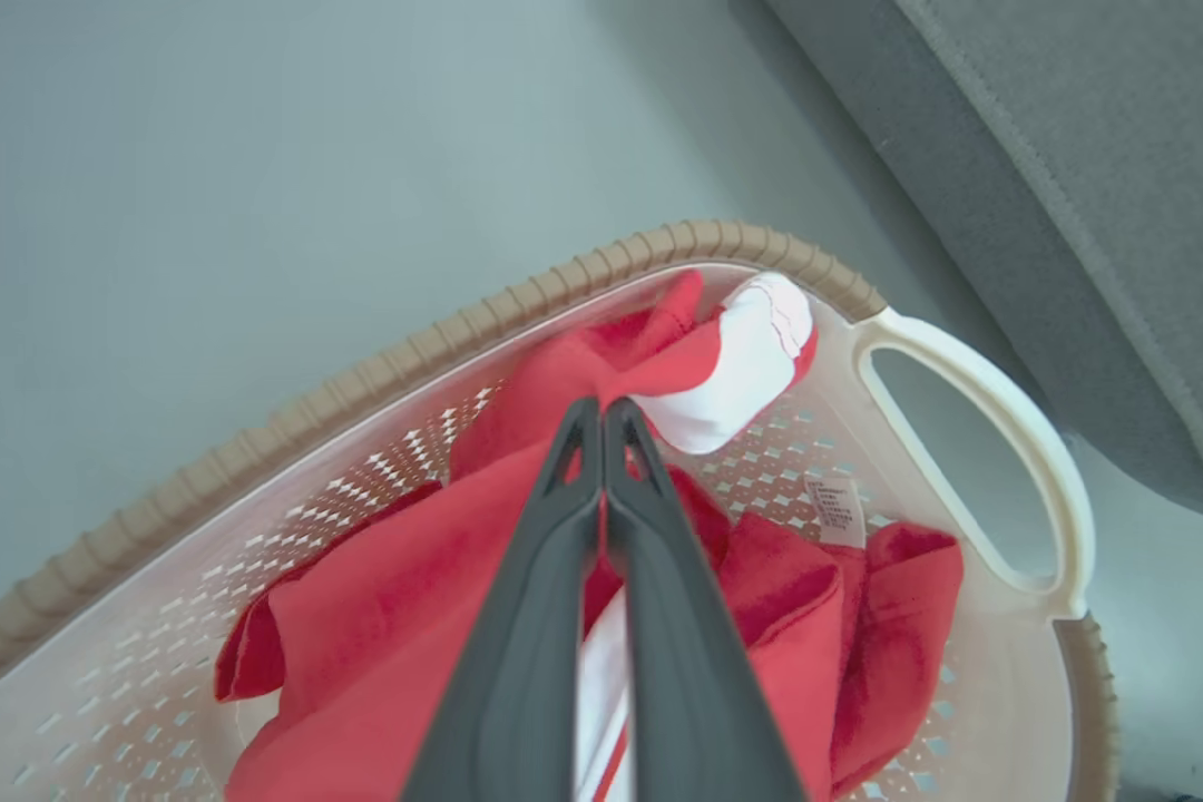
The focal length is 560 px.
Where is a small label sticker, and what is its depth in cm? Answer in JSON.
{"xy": [835, 506], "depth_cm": 16.9}
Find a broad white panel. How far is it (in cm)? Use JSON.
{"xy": [752, 357], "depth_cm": 12.3}
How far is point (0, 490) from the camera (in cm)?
15.4
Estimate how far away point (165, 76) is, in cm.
19.6
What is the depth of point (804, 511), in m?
0.18
